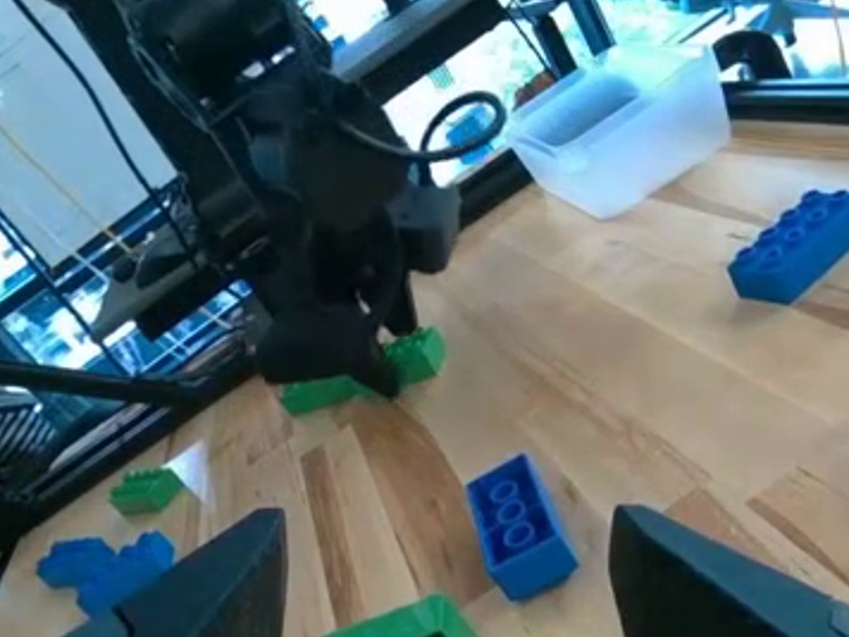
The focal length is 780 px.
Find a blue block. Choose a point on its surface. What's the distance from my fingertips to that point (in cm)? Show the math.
Where the fingertips would meet: pixel (461, 536), depth ≈ 10.9 cm
Blue block: pixel (816, 232), depth ≈ 37.4 cm
Ahead = object depth − fingertip depth = 37.4 − 10.9 = 26.5 cm
Right of the fingertips ≈ 19.9 cm
Down from the fingertips ≈ -10.2 cm
Straight-line distance = √(ahead² + right² + down²) = √(26.5² + 19.9² + (-10.2)²) = 34.7 cm
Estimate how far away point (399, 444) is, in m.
0.484
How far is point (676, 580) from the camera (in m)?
0.085
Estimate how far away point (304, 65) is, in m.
0.409
